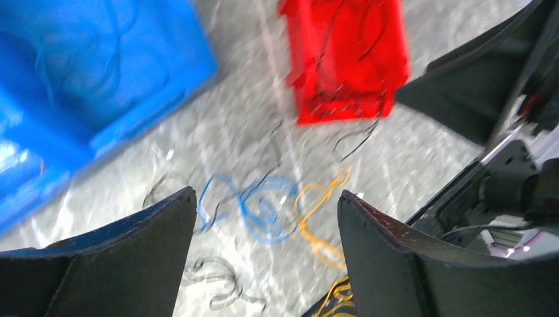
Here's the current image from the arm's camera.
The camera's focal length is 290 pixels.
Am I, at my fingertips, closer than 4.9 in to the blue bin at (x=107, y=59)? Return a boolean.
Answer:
false
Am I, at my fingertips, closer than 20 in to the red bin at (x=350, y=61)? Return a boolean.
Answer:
true
